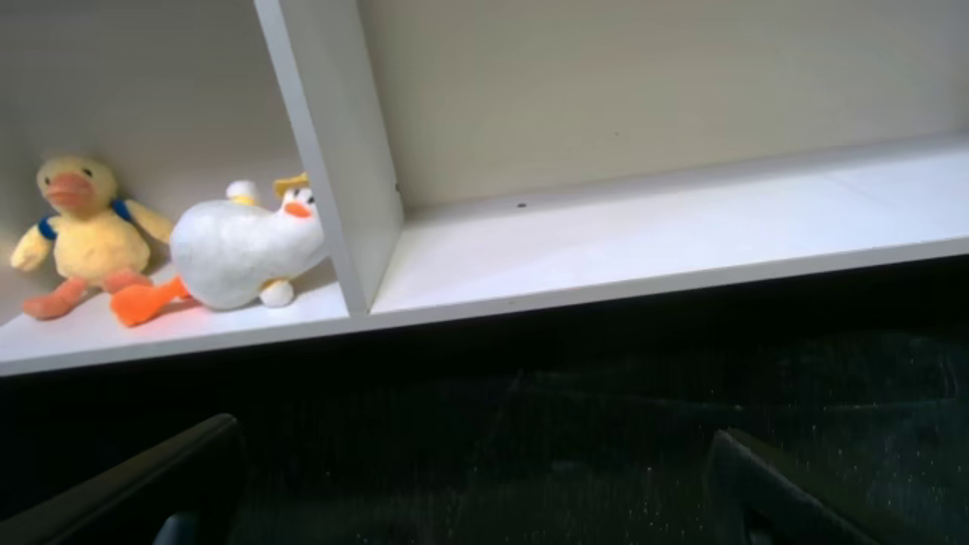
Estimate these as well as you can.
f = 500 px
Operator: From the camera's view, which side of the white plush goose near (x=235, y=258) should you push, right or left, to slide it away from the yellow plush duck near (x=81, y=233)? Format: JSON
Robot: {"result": "left"}
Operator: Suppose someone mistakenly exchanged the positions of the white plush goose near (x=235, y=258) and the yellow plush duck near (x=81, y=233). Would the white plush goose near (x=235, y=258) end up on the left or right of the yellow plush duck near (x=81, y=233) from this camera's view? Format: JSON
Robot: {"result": "left"}
